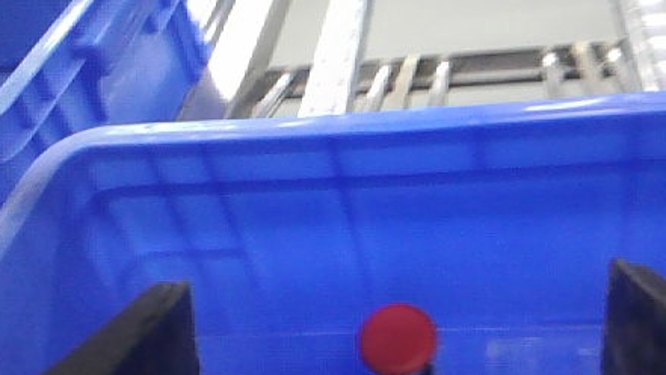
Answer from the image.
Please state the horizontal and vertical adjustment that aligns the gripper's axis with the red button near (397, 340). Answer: Right 4mm and down 142mm.
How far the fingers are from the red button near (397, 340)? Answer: Approximately 235mm.
